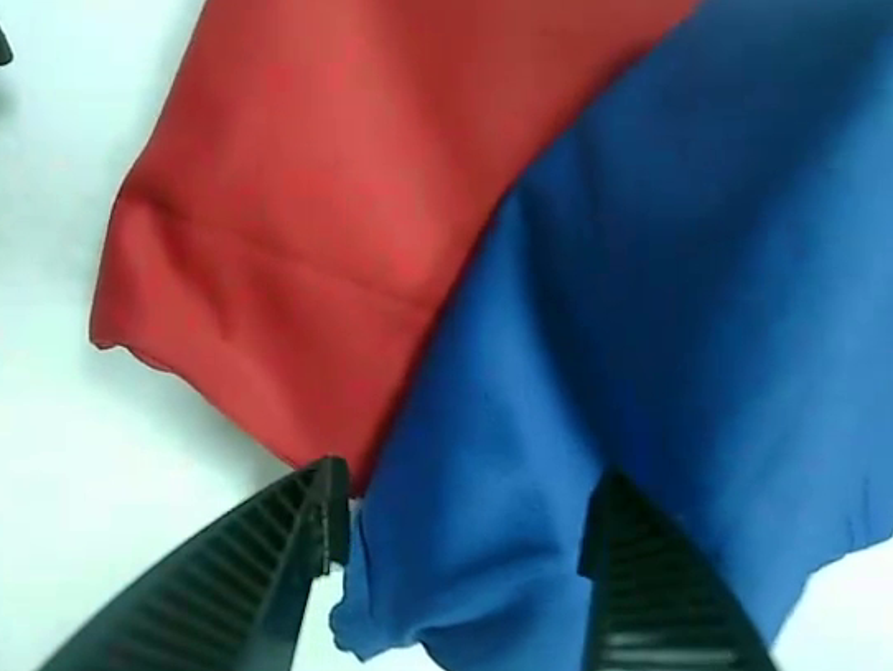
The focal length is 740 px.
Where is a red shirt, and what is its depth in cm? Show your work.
Position in the image: (341, 182)
Edges: (200, 22), (486, 223)
Size in the image = sqrt((486 - 200)^2 + (223 - 22)^2) = 350 px
True size: about 7.7 cm
Depth = focal length * true size / size in the image = 740 * 7.7 / 350 = 16.3 cm
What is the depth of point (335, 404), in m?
0.169
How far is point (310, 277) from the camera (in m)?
0.164
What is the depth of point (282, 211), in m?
0.162
